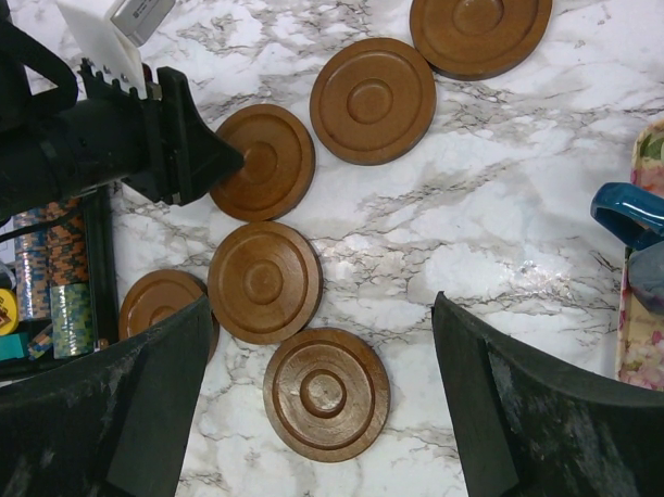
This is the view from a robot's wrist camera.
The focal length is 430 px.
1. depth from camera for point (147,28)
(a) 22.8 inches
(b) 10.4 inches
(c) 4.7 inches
b
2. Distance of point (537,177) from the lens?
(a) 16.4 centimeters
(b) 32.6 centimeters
b
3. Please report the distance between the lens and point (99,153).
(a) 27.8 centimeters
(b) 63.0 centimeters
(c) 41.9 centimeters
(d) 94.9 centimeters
a
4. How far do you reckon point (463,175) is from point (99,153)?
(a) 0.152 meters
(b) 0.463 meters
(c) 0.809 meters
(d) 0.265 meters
d
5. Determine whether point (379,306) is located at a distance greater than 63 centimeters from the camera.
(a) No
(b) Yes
a
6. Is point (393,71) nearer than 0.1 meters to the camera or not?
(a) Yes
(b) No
b
